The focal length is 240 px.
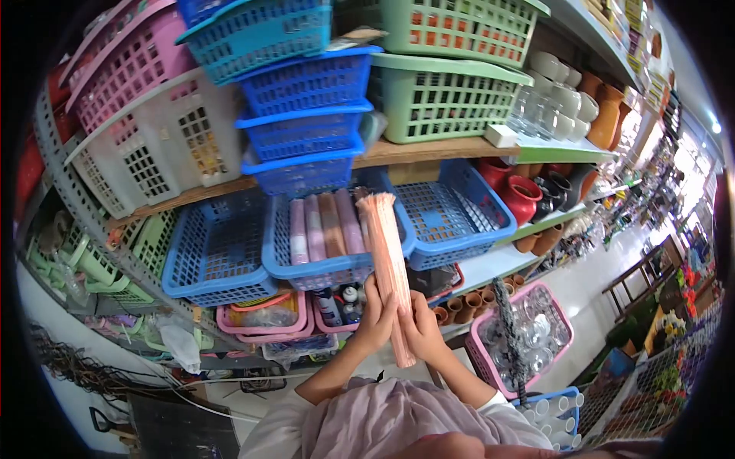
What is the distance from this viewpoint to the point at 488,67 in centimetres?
23.4

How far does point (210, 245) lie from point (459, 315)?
1.32 m

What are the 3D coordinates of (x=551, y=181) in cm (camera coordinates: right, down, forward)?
(66.0, -17.0, 66.9)

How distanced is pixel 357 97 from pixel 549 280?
2547 mm

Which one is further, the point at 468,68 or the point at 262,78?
the point at 468,68

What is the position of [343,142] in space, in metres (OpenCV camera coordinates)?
(-0.031, -0.088, 0.231)

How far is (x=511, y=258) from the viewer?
1156mm

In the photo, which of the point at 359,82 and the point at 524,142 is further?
the point at 524,142

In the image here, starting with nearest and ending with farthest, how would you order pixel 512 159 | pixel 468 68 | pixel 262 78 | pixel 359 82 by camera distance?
pixel 262 78 < pixel 359 82 < pixel 468 68 < pixel 512 159

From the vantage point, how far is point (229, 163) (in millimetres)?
254

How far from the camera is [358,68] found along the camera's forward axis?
167mm

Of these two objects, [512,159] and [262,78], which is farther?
[512,159]

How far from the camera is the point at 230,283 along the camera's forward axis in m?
0.40

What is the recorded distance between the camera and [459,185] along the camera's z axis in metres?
0.76

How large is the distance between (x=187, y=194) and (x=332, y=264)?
0.923 ft

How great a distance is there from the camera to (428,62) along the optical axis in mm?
216

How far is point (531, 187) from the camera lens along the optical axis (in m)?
0.63

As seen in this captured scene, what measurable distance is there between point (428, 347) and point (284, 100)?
382 mm

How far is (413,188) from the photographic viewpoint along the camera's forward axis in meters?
0.80

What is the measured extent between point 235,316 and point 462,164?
3.075 ft

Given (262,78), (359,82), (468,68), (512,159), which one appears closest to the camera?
(262,78)

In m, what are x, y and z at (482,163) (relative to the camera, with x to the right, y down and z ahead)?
(0.364, -0.213, 0.700)

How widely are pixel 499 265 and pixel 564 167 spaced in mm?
639
